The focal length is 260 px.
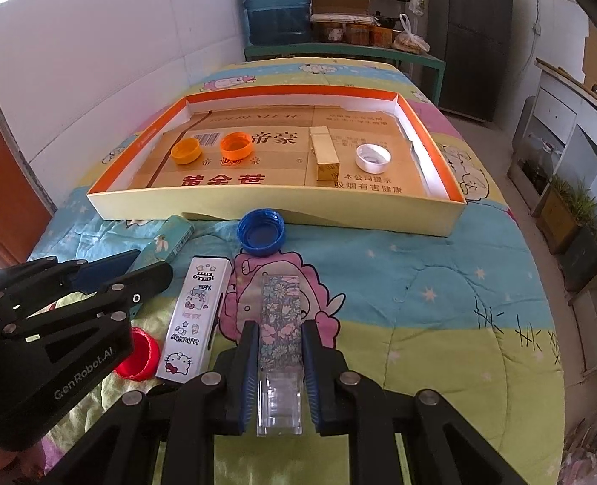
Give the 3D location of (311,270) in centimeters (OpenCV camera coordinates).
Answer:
(0.7, 1.6, 15.1)

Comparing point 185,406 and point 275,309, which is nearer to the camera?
point 185,406

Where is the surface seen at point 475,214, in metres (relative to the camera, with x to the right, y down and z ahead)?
(0.152, -0.027, 0.187)

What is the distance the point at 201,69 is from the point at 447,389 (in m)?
0.762

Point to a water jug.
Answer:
[276,5]

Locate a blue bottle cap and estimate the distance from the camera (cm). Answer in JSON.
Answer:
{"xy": [261, 233], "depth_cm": 16.9}

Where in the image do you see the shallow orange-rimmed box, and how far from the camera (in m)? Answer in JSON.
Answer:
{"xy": [276, 210], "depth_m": 0.171}

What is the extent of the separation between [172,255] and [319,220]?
3.96 inches

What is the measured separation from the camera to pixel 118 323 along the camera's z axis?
8.2cm

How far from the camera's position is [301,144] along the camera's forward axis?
0.241m

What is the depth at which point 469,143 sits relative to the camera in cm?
135.6

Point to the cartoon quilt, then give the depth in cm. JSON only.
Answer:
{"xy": [433, 303], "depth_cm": 13.9}

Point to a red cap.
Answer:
(137, 354)

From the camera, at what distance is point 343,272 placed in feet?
0.501

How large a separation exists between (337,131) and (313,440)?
0.265 meters

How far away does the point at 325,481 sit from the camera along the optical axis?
8.1 centimetres

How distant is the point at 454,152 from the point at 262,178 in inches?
8.74

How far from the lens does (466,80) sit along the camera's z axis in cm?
140.4

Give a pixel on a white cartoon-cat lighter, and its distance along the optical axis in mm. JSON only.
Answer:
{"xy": [195, 320], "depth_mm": 125}

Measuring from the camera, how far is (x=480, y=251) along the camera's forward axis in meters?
0.162

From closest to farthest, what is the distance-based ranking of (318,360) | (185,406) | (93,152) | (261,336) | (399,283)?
(185,406), (318,360), (261,336), (399,283), (93,152)

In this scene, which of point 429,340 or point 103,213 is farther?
point 103,213

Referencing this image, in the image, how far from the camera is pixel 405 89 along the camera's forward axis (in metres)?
0.412
